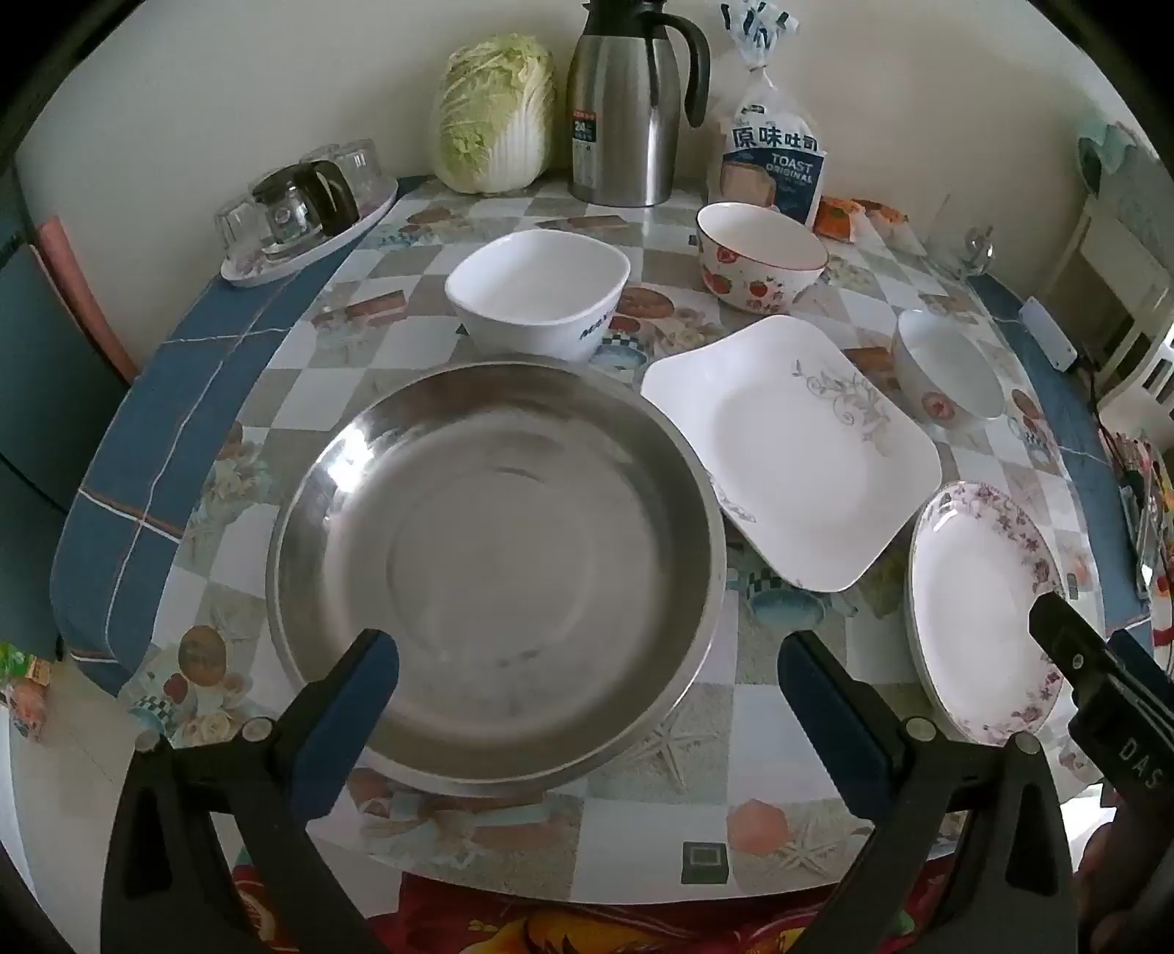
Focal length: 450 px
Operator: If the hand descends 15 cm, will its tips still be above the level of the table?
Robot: No.
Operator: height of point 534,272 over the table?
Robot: Approximately 3.3 cm.
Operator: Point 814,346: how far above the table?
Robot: Approximately 2.4 cm.
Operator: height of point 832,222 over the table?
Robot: Approximately 2.4 cm.
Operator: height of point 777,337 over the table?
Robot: Approximately 2.3 cm.
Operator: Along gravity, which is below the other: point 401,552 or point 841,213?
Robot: Point 401,552.
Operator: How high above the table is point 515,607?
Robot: Approximately 0.0 cm.
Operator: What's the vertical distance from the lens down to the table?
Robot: Approximately 22.2 cm.
